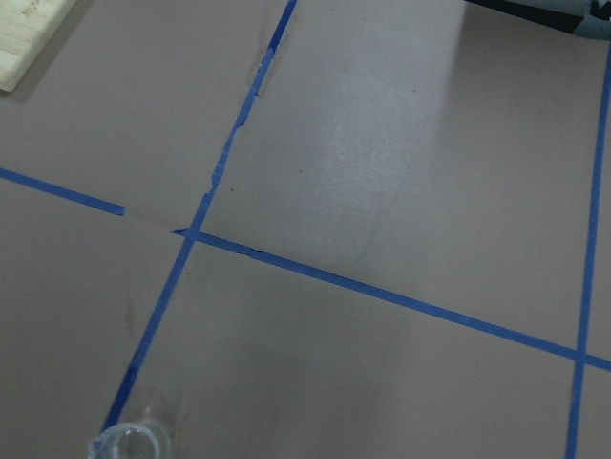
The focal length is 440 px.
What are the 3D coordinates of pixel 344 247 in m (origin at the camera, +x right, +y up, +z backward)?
(0.038, -0.019, -0.446)

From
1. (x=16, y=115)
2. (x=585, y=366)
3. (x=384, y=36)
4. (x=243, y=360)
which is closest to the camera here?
(x=243, y=360)

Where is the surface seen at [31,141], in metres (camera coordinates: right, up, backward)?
(-0.282, 0.089, -0.452)

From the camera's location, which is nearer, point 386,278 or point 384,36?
point 386,278

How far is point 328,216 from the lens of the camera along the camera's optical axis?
455 mm

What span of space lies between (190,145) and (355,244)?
202 mm

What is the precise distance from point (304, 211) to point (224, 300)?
0.119 m

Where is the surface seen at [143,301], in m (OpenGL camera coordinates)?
(-0.152, -0.069, -0.411)

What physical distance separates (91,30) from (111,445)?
0.435 metres

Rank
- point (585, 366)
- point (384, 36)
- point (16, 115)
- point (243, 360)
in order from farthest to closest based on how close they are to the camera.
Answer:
1. point (384, 36)
2. point (16, 115)
3. point (585, 366)
4. point (243, 360)

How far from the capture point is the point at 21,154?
446mm

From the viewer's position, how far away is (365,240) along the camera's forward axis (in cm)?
45.0

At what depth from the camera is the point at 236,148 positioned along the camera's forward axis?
470 millimetres

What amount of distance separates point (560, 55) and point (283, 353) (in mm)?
495

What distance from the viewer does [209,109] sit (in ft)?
1.581

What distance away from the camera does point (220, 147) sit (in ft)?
1.538

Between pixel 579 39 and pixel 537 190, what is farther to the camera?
pixel 579 39

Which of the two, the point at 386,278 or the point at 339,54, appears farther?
the point at 339,54

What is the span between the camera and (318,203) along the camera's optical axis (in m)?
0.459

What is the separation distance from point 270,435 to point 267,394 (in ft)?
0.111

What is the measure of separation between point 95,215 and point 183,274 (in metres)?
0.106

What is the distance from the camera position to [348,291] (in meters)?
0.432

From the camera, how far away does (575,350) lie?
434 millimetres
